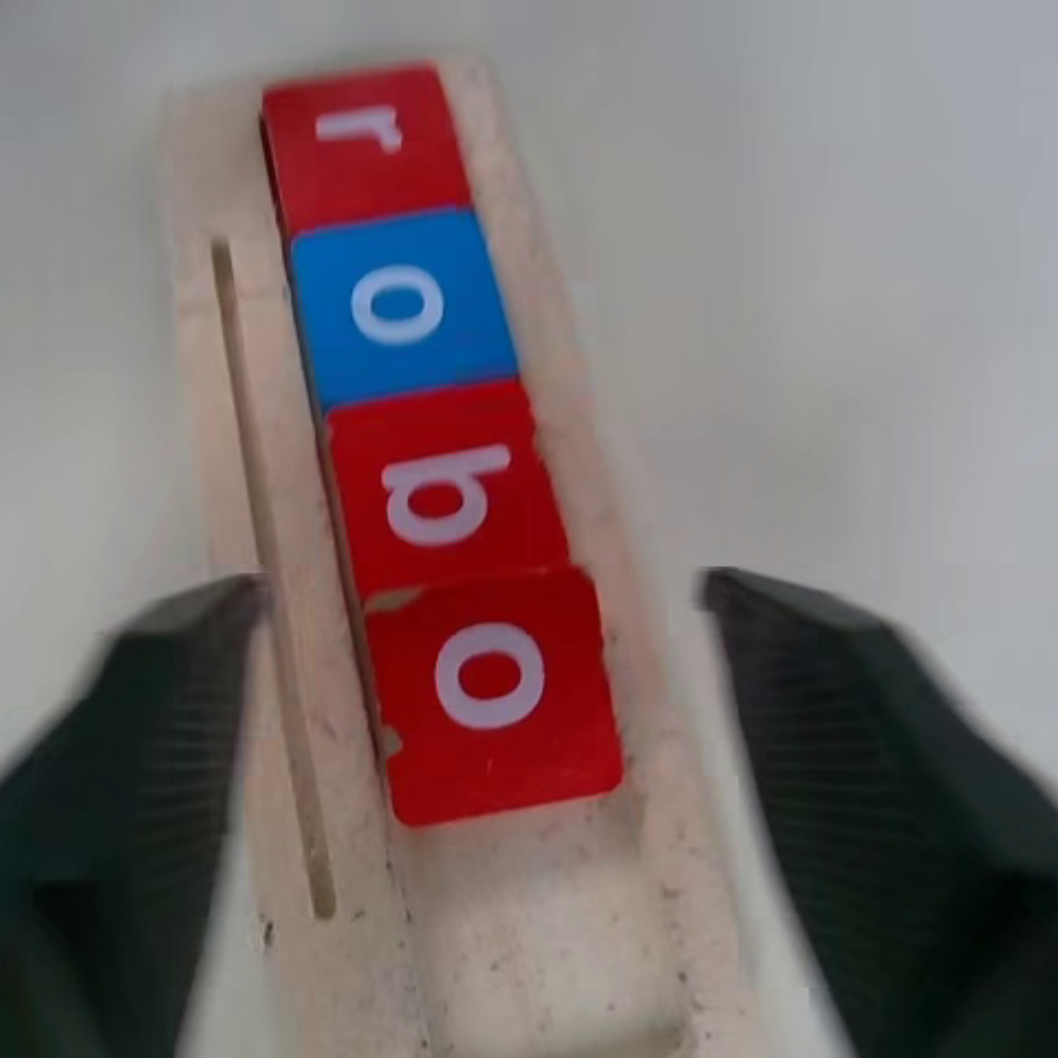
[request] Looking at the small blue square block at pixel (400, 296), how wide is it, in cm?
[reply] 2.8 centimetres.
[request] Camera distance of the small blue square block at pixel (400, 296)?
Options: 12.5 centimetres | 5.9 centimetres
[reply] 12.5 centimetres
